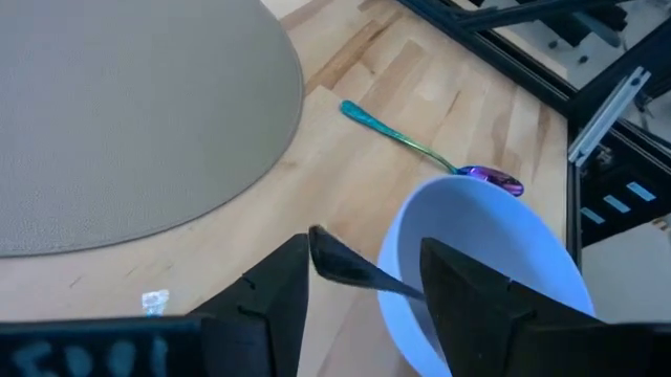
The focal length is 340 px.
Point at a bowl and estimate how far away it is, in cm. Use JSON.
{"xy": [459, 211], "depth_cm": 26.4}
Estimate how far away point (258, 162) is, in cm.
27.4
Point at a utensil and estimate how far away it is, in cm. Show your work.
Location: (354, 113)
Edge pixels: (341, 109), (521, 193)
Size in the image = sqrt((521 - 341)**2 + (193 - 109)**2) = 199 px
Physical size ~ 20.1 cm
Distance from the camera = focal length * physical size / size in the image = 340 * 20.1 / 199 = 34.3 cm
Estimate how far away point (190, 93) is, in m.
0.284
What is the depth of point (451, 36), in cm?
52.8
